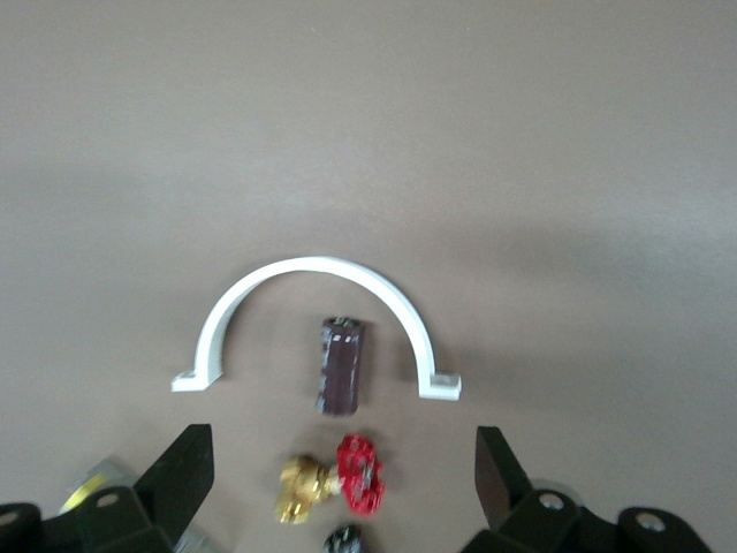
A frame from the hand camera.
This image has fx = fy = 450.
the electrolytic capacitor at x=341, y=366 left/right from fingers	1 cm to the left.
